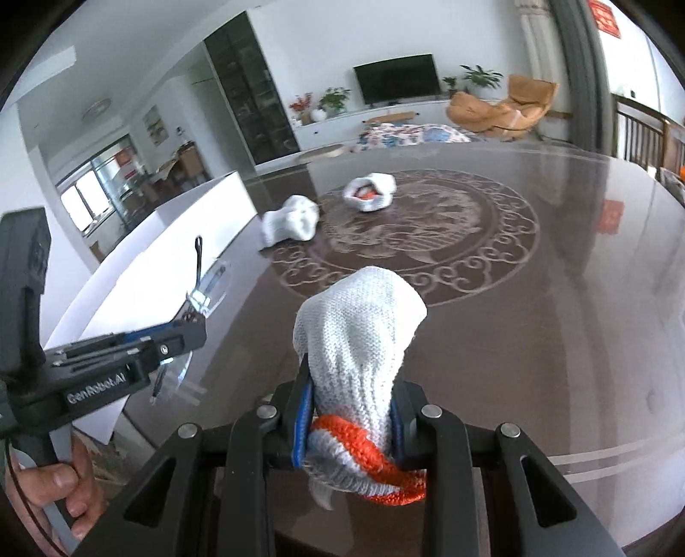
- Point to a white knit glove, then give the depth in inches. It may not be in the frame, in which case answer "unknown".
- <359, 338>, 4 inches
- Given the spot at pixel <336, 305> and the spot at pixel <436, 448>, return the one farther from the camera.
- the spot at pixel <336, 305>
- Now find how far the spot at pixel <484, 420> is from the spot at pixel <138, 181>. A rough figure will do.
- around 225 inches
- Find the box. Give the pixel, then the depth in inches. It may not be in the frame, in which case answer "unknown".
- <171, 248>, 12 inches
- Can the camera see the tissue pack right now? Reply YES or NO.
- NO
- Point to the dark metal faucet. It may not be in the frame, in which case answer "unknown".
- unknown
